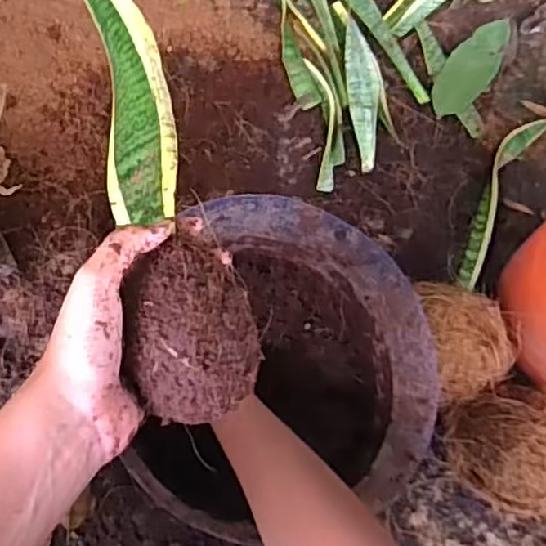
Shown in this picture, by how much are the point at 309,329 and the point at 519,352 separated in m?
0.25

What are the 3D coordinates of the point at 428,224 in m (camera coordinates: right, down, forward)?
(0.174, -0.062, 0.803)

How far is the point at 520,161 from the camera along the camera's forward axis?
2.778 feet

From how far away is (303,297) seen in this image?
0.61 metres

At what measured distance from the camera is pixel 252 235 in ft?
1.90

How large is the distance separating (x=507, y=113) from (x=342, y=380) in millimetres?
451

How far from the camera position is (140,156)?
0.40m

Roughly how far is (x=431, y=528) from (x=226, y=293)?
1.589 ft

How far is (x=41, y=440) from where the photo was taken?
27.4 centimetres

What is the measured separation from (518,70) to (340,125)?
0.850ft

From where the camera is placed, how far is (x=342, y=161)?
796 millimetres

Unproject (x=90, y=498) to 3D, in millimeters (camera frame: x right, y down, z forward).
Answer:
(-187, 223, 656)

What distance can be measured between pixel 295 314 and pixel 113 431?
1.017 feet

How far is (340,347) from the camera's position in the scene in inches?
23.82

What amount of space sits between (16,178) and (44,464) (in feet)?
1.60

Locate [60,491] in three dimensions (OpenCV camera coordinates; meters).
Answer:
(-0.094, 0.095, 0.283)

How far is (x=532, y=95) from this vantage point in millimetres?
880

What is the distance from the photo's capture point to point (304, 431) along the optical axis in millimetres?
617
